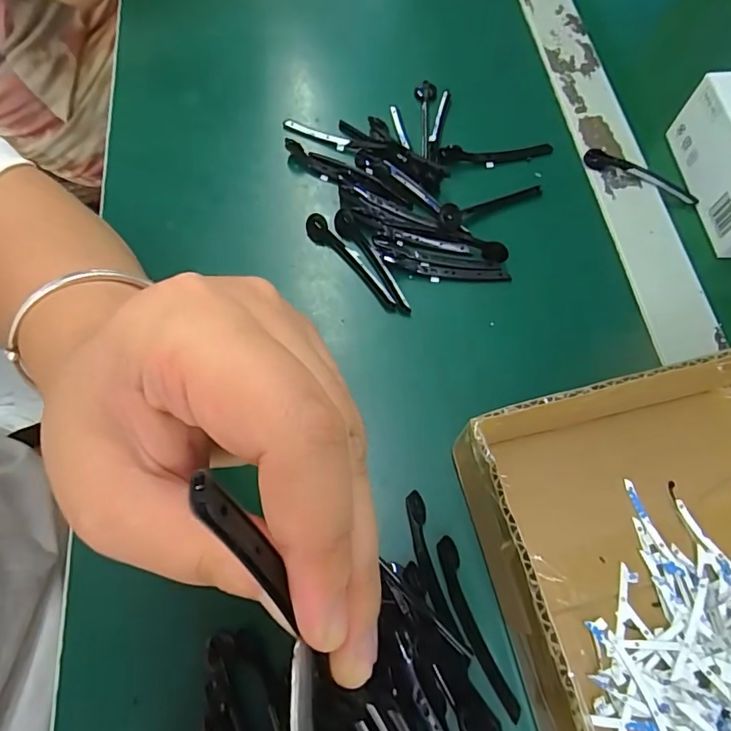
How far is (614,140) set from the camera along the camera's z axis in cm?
32.7

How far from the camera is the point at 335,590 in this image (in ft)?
0.305

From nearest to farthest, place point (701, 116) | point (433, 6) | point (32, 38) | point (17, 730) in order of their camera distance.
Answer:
1. point (17, 730)
2. point (701, 116)
3. point (433, 6)
4. point (32, 38)

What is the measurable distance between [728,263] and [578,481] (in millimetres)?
184

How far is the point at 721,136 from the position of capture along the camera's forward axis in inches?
11.41

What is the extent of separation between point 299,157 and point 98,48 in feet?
1.460

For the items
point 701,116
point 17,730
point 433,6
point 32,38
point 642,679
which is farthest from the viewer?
point 32,38

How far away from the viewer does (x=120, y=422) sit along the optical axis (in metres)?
0.113

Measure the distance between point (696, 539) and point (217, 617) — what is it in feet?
0.698

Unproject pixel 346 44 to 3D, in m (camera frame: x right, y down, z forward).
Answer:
(-0.018, -0.302, 0.474)

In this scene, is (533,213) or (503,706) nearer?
(503,706)

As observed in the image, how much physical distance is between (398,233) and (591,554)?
0.193 m

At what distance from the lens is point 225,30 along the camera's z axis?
458 mm

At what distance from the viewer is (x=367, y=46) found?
463 millimetres

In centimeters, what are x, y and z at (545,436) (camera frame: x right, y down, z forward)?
(8.8, 3.5, 24.2)

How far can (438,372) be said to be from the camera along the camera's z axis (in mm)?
266

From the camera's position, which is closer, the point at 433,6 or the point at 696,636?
the point at 696,636

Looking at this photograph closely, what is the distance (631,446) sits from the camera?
23.8cm

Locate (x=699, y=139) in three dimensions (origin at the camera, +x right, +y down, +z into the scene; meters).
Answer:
(0.208, -0.141, 0.309)

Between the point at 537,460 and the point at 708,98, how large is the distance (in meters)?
0.245

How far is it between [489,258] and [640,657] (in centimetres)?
20.4

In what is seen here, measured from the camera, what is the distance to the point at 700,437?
24.0cm

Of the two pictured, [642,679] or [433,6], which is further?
[433,6]
